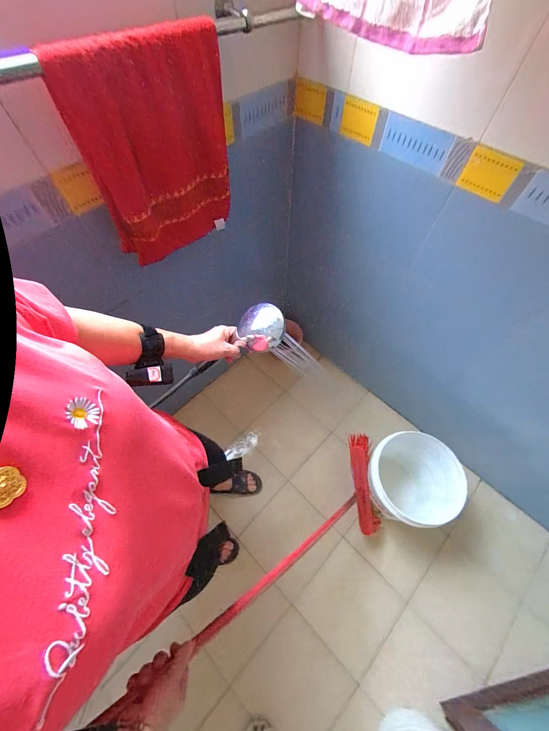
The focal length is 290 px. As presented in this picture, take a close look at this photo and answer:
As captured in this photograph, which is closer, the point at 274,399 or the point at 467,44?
the point at 467,44

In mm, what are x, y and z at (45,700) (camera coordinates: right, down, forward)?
(-125, 184, 159)

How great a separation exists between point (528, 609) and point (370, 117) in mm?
1661

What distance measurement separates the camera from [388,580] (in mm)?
1085

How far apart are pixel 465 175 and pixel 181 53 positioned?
593 mm

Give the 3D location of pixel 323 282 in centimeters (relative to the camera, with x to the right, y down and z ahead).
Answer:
(20.8, -35.3, 123.5)

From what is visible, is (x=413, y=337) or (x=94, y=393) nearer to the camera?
(x=94, y=393)

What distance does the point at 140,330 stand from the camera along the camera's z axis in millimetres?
455

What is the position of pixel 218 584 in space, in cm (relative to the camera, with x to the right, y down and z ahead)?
(-20.3, 79.3, 104.7)

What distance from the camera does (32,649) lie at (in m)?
0.16

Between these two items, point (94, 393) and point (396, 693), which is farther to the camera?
point (396, 693)

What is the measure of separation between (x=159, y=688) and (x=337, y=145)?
1137mm

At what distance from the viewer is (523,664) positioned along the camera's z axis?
1005mm

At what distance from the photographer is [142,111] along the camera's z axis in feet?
1.56

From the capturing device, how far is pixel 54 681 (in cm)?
16.2

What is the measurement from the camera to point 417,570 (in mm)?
1087

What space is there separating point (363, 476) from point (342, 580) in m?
0.40

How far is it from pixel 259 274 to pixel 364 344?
1.877 feet

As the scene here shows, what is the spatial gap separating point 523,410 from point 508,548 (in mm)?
577

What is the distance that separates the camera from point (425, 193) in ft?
2.48

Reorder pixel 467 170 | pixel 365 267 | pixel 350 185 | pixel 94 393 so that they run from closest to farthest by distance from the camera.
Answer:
pixel 94 393 < pixel 467 170 < pixel 350 185 < pixel 365 267

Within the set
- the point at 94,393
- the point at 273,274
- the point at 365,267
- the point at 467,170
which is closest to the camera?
the point at 94,393

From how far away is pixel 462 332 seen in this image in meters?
1.05
